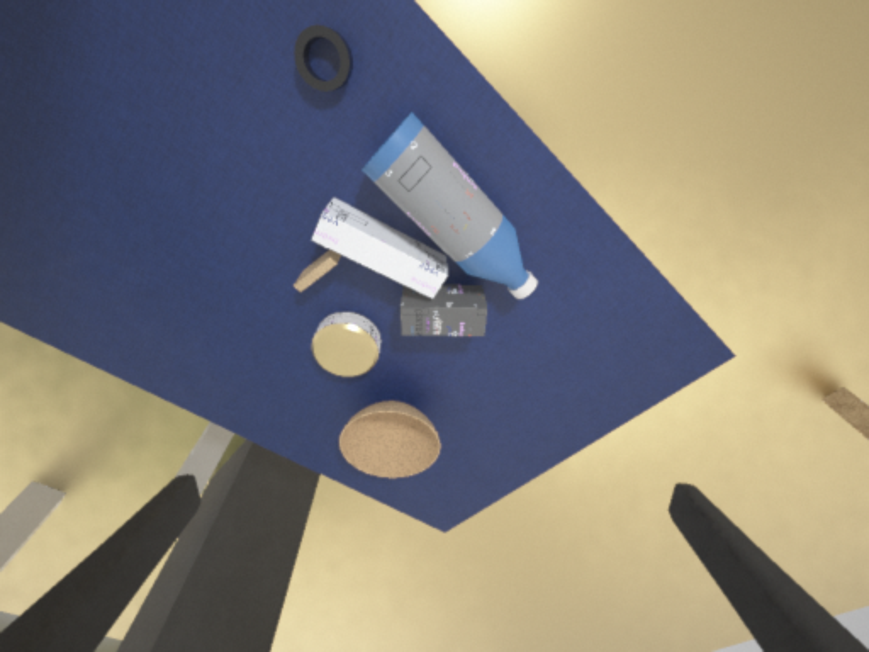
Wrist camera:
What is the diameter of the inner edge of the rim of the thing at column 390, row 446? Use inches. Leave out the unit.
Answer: 5.5
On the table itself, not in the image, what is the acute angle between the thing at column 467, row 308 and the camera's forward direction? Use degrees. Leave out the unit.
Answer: 89
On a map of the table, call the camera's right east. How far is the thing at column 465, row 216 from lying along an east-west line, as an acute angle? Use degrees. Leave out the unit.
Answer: 46
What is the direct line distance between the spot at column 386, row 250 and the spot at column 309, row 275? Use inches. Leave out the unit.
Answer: 3.8
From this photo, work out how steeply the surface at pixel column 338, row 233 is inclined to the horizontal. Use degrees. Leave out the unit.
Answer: 1
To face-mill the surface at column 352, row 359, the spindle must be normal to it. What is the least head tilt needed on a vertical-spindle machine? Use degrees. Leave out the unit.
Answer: 0
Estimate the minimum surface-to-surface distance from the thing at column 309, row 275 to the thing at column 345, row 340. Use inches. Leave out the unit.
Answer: 2.2
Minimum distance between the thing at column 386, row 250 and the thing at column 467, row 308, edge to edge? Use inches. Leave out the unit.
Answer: 0.4
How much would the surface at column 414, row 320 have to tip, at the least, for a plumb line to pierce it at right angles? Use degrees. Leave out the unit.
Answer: 0
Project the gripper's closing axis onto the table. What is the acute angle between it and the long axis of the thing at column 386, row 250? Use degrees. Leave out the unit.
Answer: 28
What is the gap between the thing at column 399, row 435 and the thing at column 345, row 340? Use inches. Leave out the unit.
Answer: 2.0
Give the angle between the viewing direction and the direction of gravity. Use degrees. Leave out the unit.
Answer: 33
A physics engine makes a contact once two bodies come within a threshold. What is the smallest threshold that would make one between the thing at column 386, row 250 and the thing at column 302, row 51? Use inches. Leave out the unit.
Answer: 3.9
